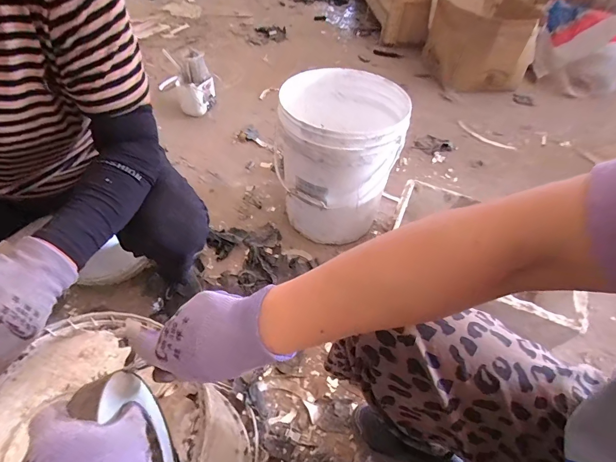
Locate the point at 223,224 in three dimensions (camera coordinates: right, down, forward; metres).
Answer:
(-0.263, -0.022, 1.060)

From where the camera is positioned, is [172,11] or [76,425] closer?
[76,425]

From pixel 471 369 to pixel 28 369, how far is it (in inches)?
19.51

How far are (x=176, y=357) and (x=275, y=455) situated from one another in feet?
1.70

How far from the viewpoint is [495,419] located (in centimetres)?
36.0

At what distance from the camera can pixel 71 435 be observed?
21.8 cm

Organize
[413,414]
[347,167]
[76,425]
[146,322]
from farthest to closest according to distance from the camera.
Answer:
[347,167], [146,322], [413,414], [76,425]

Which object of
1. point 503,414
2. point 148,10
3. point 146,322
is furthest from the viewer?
point 148,10

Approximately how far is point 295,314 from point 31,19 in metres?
0.44

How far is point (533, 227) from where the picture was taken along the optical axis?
199 mm

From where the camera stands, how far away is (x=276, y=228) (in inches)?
41.50

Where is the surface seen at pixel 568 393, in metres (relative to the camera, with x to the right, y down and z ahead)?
(0.277, 0.173, 0.362)

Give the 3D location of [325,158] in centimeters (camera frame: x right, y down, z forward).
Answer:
(3.9, -16.8, 77.8)

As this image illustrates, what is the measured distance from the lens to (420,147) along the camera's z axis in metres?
1.43

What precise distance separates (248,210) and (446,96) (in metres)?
1.44

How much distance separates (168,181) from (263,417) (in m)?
0.53

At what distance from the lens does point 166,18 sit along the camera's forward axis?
7.000ft

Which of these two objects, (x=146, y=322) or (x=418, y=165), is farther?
(x=418, y=165)

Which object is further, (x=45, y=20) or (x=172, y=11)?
(x=172, y=11)

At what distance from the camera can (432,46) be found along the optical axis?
8.170 ft

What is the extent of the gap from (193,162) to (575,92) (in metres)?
2.26

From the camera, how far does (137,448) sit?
0.24m

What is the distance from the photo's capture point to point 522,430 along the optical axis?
1.148ft
